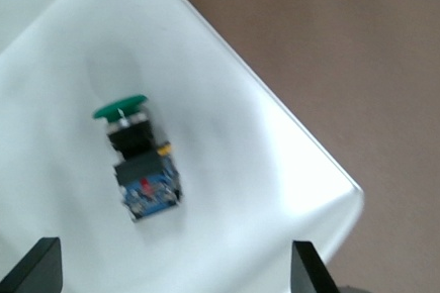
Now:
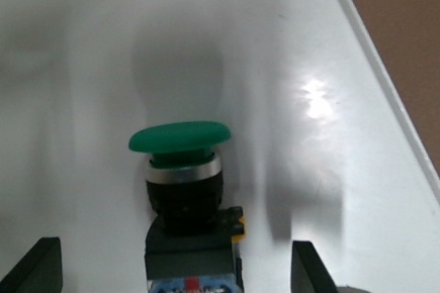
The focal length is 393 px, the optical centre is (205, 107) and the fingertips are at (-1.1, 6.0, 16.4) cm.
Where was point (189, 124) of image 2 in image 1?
[124, 101]
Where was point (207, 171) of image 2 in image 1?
[138, 121]
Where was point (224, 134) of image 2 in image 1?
[142, 99]
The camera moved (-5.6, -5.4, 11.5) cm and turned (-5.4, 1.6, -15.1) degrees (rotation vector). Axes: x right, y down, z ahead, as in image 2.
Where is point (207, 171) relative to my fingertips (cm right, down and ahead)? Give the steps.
Same point in image 1: (138, 121)
Lens distortion: small
Without the rotation = (138, 121) rotated by (5.4, -1.6, 15.1) degrees = (130, 65)
Disparity in y = 65 − 171 = -106 px
Pixels from centre = 65 − 107 = -42 px
Depth = (focal length × move down − pixels from centre × move ahead) ÷ disparity = (393 × (-5.4) − (-42) × 11.5) ÷ (-106) = (-2122.2 − (-483)) ÷ (-106) = -1639.2 ÷ (-106) = 15.5 cm
Right of the camera = (x − centre x) × depth ÷ focal length = (207 − 205) × 15.5 ÷ 393 = 0.1 cm
Down from the camera = (y − centre y) × depth ÷ focal length = (171 − 107) × 15.5 ÷ 393 = 2.5 cm
Offset = (right, down, depth) − fingertips = (0.1, 2.5, 15.5) − (-1.1, 6.0, 16.4) = (1.2, -3.5, -0.9) cm
Is that point where the fingertips would close? no
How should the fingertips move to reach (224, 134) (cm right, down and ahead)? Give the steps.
Same point in image 1: (142, 99)
Lens distortion: small
Without the rotation = (142, 99) rotated by (5.4, -1.6, 15.1) degrees = (139, 44)
Disparity in y = 44 − 134 = -90 px
Pixels from centre = 44 − 107 = -63 px
Depth = (focal length × move down − pixels from centre × move ahead) ÷ disparity = (393 × (-5.4) − (-63) × 11.5) ÷ (-90) = (-2122.2 − (-724.5)) ÷ (-90) = -1397.7 ÷ (-90) = 15.5 cm
Right of the camera = (x − centre x) × depth ÷ focal length = (224 − 205) × 15.5 ÷ 393 = 0.7 cm
Down from the camera = (y − centre y) × depth ÷ focal length = (134 − 107) × 15.5 ÷ 393 = 1.1 cm
Offset = (right, down, depth) − fingertips = (0.7, 1.1, 15.5) − (-1.1, 6.0, 16.4) = (1.8, -4.9, -0.9) cm
Is that point where the fingertips would close? no
